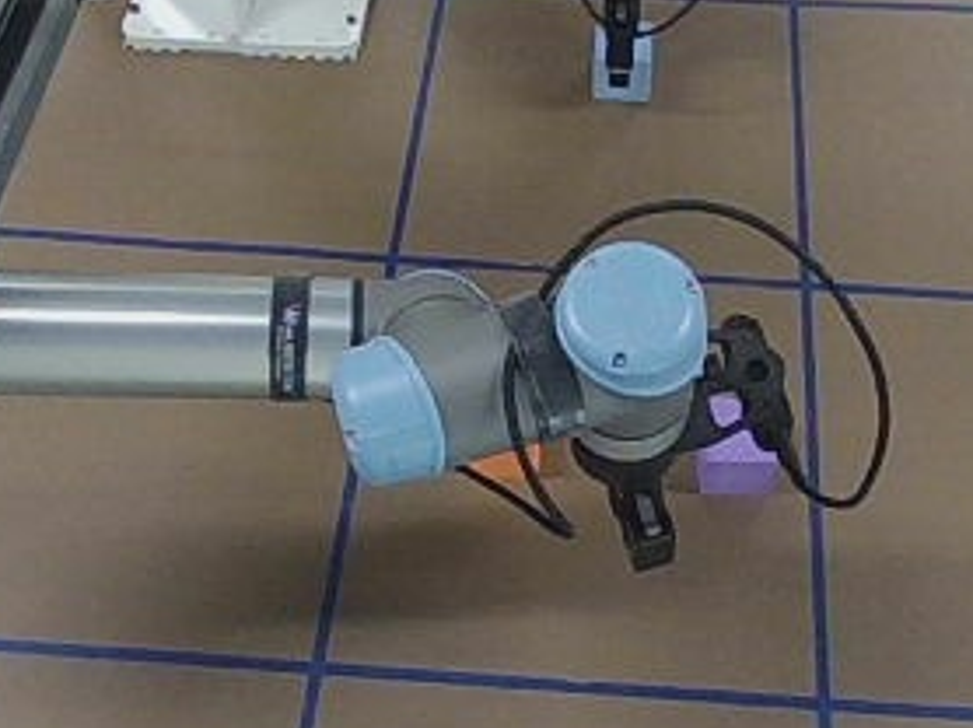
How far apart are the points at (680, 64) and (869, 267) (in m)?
0.318
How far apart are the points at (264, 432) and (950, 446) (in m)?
0.603
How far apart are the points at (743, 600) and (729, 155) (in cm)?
47.9
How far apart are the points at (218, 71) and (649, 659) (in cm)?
78.6
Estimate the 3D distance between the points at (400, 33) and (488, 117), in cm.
16.5
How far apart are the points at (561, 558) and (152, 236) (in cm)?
52.5
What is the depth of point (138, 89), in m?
1.377
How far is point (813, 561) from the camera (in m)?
1.069
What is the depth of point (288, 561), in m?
1.071
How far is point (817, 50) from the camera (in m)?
1.412
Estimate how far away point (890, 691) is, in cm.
101.0
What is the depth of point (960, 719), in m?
0.997
